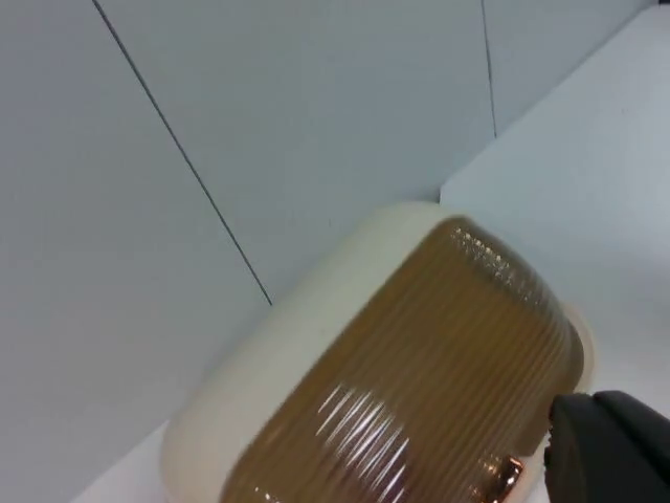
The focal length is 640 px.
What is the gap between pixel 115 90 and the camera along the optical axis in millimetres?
511

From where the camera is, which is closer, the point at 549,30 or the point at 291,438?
the point at 291,438

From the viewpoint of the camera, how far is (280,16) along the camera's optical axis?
576 mm

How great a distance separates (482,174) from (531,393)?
17.68 inches

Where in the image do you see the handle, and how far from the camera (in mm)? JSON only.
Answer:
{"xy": [508, 477], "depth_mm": 467}

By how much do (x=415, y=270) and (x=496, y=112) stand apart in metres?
0.485

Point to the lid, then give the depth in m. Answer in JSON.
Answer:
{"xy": [419, 398], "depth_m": 0.440}

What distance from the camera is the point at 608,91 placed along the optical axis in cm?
91.1

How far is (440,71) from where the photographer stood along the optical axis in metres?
0.758

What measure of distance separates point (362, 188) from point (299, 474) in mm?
427

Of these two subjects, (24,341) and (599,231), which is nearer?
(24,341)

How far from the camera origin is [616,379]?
635mm

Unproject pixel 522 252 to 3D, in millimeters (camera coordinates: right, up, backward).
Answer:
(219, 13, -766)

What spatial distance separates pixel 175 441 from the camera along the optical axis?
450 millimetres

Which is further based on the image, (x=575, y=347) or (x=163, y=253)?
(x=163, y=253)

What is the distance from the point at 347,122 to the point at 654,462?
630 millimetres

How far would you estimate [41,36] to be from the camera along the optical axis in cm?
45.5

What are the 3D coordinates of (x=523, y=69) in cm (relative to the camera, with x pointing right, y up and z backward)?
(24.8, 25.9, -86.7)

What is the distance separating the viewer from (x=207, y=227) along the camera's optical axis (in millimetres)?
643
